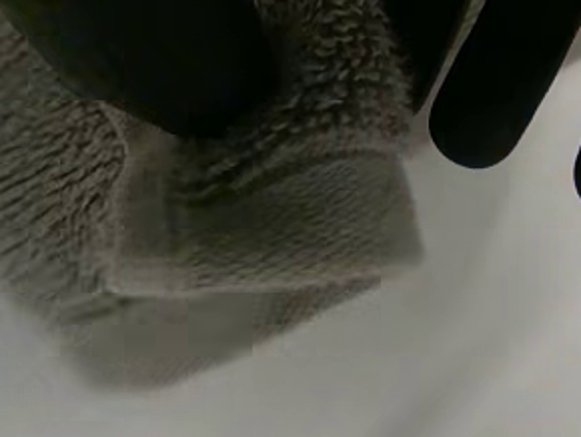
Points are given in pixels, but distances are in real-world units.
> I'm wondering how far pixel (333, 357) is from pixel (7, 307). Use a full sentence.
As the crow flies, pixel (7, 307) to pixel (333, 357) is 71 mm.
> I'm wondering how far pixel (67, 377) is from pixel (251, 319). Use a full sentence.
As the crow flies, pixel (251, 319) to pixel (67, 377) is 39 mm.
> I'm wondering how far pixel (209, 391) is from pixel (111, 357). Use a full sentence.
As the crow flies, pixel (111, 357) to pixel (209, 391) is 22 mm.
